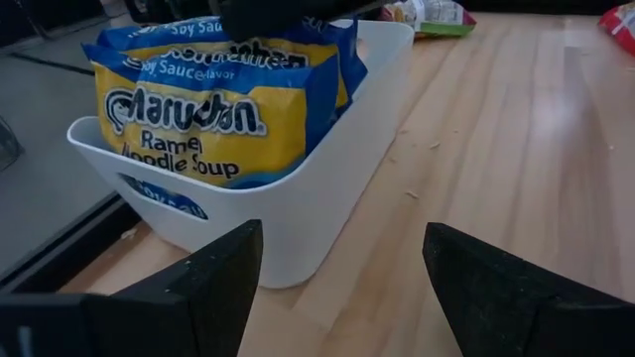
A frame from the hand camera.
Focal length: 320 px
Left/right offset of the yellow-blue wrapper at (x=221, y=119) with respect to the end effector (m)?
left by 0.050 m

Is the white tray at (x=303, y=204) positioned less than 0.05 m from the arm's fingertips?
yes

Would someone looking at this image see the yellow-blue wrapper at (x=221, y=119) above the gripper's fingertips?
yes

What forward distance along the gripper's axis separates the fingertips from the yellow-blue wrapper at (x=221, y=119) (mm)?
about 34 mm

